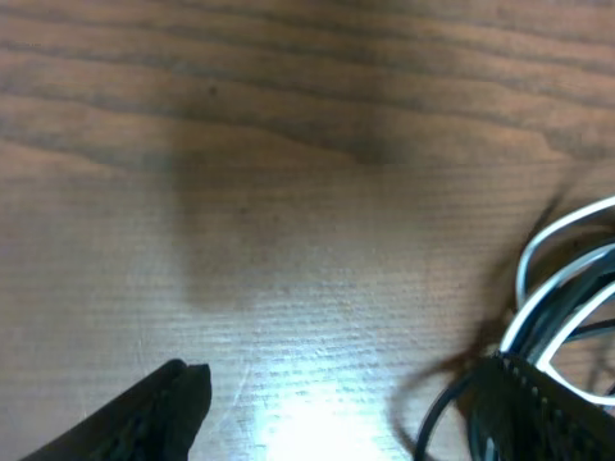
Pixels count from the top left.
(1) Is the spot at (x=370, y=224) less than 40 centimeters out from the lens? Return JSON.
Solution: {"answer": true}
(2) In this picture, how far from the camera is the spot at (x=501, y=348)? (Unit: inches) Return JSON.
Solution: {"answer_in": 6.0}
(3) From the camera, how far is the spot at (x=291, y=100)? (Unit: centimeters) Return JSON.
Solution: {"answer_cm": 15.4}
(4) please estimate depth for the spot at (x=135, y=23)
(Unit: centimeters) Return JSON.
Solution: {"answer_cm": 14.8}
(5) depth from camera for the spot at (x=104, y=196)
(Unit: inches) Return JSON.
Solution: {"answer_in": 6.0}
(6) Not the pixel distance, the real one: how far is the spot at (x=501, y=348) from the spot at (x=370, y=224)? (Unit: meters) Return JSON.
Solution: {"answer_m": 0.068}
